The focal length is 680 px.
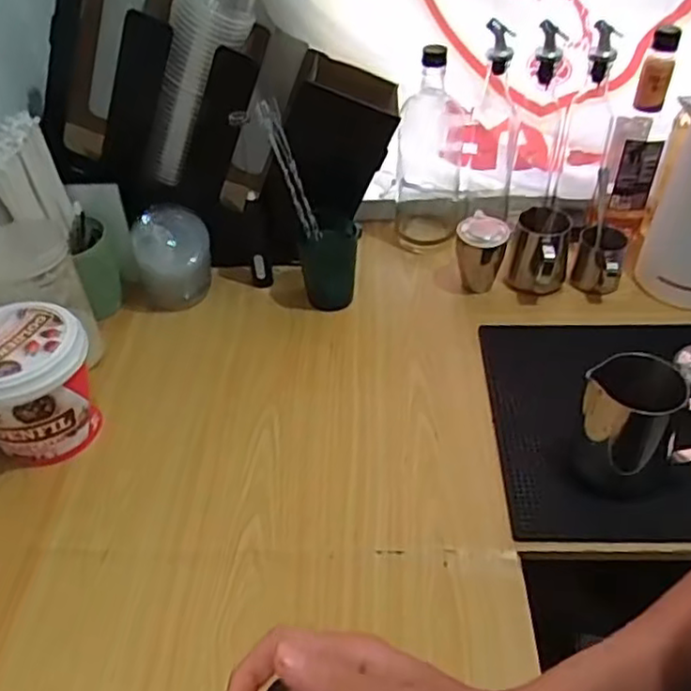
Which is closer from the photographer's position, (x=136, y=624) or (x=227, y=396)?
(x=136, y=624)

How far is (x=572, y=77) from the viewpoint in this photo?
829 millimetres

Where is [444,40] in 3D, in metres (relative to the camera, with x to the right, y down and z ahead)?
(0.116, -0.358, 0.803)

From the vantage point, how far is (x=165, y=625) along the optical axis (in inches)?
23.07

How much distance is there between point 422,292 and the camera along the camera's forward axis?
0.902 metres

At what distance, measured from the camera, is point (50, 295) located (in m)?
0.735

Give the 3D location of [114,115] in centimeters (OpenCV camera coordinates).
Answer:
(-27.5, -27.3, 81.4)

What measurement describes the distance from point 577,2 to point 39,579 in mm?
831

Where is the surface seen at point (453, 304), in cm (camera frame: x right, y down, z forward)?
(13.9, -5.2, 87.8)

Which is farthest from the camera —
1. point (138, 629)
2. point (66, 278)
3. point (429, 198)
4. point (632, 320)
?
point (429, 198)

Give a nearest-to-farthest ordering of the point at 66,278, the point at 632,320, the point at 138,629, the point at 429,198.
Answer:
the point at 138,629
the point at 66,278
the point at 632,320
the point at 429,198

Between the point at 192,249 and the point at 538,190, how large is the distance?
0.492m

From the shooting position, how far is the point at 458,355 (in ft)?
2.679

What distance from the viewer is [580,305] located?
848mm

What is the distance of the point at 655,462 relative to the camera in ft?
2.129

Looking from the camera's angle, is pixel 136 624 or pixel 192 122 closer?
pixel 136 624

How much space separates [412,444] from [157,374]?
316 mm

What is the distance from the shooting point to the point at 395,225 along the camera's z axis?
996 mm

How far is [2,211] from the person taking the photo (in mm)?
748

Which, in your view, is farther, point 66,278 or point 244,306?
point 244,306

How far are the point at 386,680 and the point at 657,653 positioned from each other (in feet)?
0.510

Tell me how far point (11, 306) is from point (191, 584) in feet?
1.119

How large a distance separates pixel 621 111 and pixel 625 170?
2.96 inches
